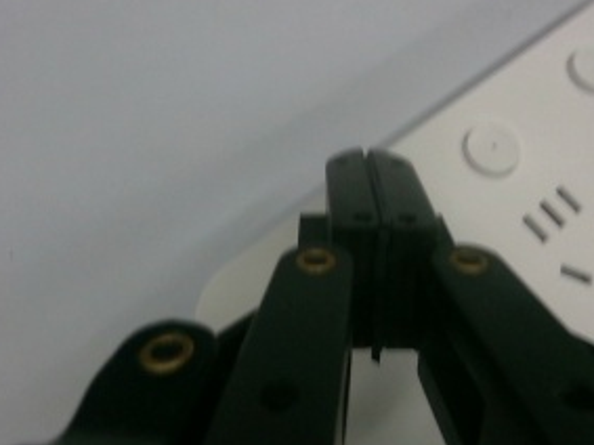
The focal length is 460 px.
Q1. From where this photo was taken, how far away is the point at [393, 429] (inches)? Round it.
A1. approx. 4 inches

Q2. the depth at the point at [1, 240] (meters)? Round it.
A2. approx. 0.15 meters

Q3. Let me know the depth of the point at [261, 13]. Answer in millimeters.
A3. approx. 170 millimeters

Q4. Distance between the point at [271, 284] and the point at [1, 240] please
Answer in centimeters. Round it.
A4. approx. 11 centimeters

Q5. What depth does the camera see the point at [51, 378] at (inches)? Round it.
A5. approx. 5 inches

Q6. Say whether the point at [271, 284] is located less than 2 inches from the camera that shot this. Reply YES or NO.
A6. NO

